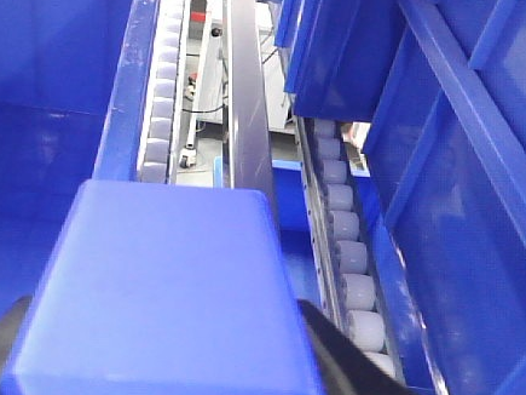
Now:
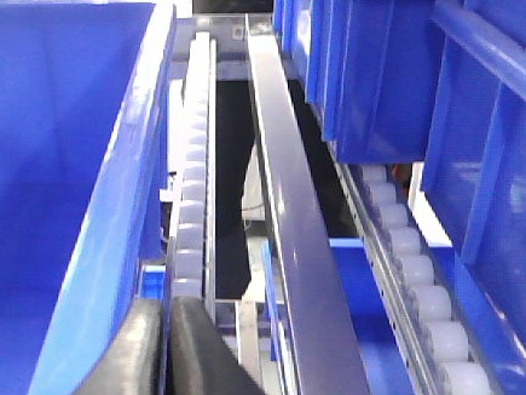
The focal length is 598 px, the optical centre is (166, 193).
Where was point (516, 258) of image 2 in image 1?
[426, 234]
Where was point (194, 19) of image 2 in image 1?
out of view
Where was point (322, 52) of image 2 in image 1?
[296, 1]
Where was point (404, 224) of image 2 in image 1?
[342, 181]
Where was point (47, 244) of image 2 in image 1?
[23, 171]
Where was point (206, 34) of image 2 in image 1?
out of view
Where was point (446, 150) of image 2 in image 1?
[389, 122]
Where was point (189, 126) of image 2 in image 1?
[161, 55]
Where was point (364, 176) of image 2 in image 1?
[316, 128]
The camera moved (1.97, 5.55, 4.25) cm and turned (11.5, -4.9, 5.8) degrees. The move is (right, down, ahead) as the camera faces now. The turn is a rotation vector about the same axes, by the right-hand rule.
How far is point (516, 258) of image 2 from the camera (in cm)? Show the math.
In image 1: (426, 234)
Lens distortion: small
Corrected for the turn = (426, 234) rotated by (-11.5, 4.9, -5.8) degrees = (508, 331)
Disparity in y = 331 - 258 = 73 px
Pixels from centre = 331 - 193 = 138 px
Depth = (focal length * move down - pixels from centre * move ahead) / disparity = (598 * 5.55 - 138 * 4.25) / 73 = (3318.9 - 586.5) / 73 = 2732.4 / 73 = 37.4 cm
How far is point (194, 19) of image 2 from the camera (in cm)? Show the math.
In image 1: out of view, so can't triangulate
Depth: about 96.8 cm
